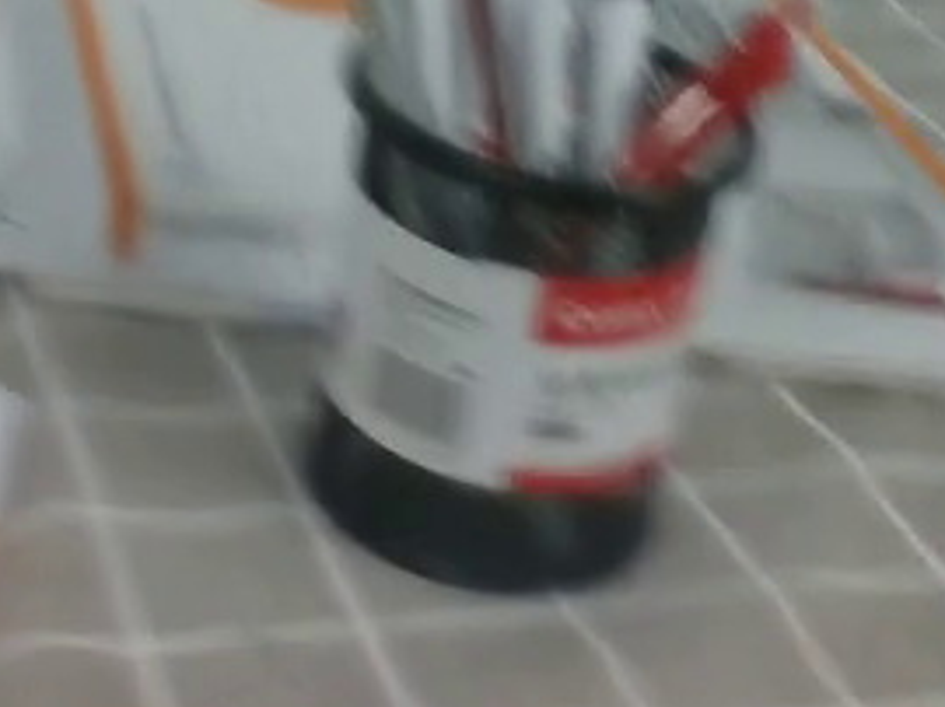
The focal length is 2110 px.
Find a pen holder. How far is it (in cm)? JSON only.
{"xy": [498, 407], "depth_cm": 43.3}
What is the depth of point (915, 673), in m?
0.44
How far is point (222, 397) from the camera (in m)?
0.49
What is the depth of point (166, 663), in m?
0.41
